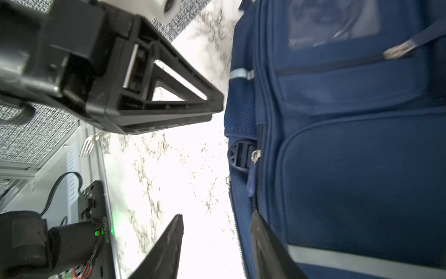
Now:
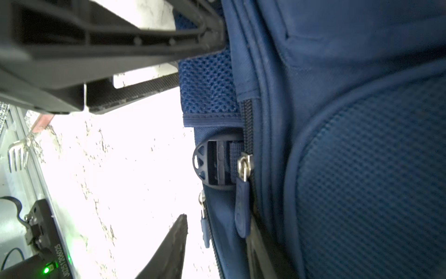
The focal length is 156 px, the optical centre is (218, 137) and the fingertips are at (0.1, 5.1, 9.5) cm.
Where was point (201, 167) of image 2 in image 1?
[232, 156]
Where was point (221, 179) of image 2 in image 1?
[243, 164]
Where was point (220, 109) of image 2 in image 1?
[246, 128]
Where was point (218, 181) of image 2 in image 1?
[241, 165]
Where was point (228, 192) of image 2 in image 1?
[244, 172]
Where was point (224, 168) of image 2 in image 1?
[245, 158]
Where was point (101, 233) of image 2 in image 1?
[148, 208]
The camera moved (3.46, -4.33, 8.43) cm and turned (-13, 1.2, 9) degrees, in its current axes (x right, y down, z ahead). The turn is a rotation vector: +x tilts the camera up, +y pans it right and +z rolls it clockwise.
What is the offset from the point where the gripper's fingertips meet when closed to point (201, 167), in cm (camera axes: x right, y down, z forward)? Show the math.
Same point in image 1: (232, 156)
Lens distortion: small
With the camera's turn undone = (232, 156) rotated by (13, -1.2, -9) degrees = (229, 118)
Shift in y = 118 - 167 = -49 px
Pixels from centre = 118 - 137 = -19 px
Depth = (focal length * move down - pixels from centre * move ahead) / shift = (156 * (-4.33) - (-19) * 8.43) / (-49) = (-675.48 - (-160.17)) / (-49) = -515.31 / (-49) = 10.5 cm
Right of the camera = (x - centre x) * depth / focal length = (201 - 218) * 10.5 / 156 = -1.1 cm
Down from the camera = (y - centre y) * depth / focal length = (167 - 137) * 10.5 / 156 = 2.0 cm
From the fingertips = (right, down, depth) - fingertips = (-1.1, 2.0, 10.5) - (0.1, 5.1, 9.5) = (-1.2, -3.1, 1.0) cm
If I closed now, would that point be between the fingertips? no
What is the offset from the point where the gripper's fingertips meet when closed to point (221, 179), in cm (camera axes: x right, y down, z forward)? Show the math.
Same point in image 1: (243, 164)
Lens distortion: small
With the camera's turn undone = (243, 164) rotated by (13, -1.2, -9) degrees = (241, 125)
Shift in y = 125 - 179 = -54 px
Pixels from centre = 125 - 137 = -12 px
Depth = (focal length * move down - pixels from centre * move ahead) / shift = (156 * (-4.33) - (-12) * 8.43) / (-54) = (-675.48 - (-101.16)) / (-54) = -574.32 / (-54) = 10.6 cm
Right of the camera ~ 0.2 cm
Down from the camera ~ 2.7 cm
From the fingertips = (right, down, depth) - fingertips = (0.2, 2.7, 10.6) - (0.1, 5.1, 9.5) = (0.1, -2.4, 1.1) cm
If I closed now, would that point be between the fingertips? no
